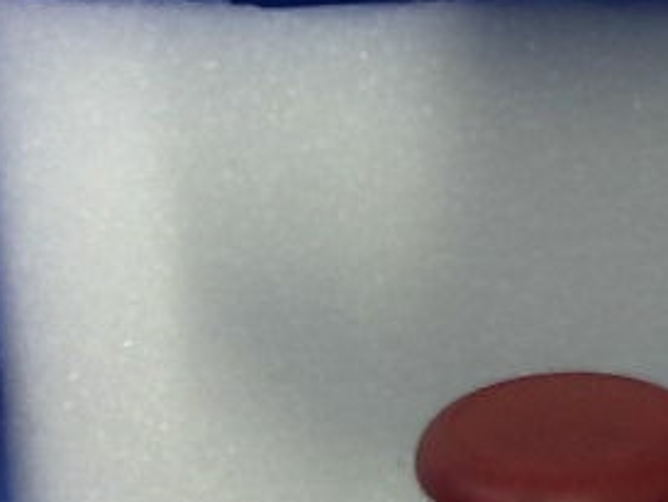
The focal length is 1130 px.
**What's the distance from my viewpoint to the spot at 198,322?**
22.4 cm

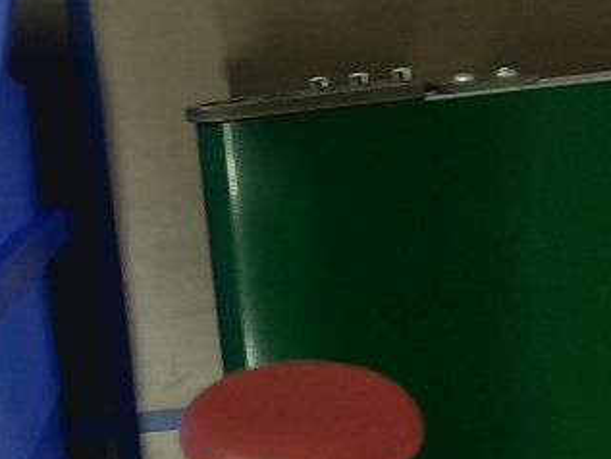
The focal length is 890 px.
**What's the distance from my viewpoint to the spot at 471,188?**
31.3 cm

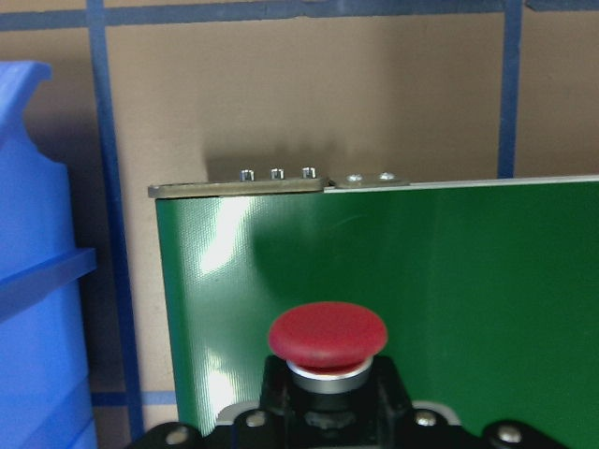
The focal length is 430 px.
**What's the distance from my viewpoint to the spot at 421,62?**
25.0 cm

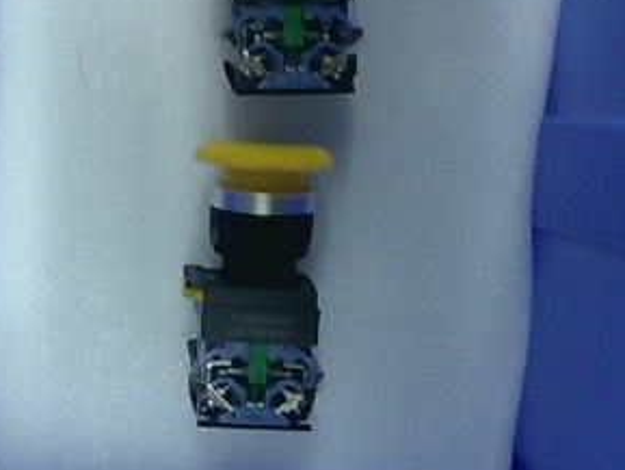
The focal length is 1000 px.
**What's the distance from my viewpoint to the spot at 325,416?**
29.2 cm

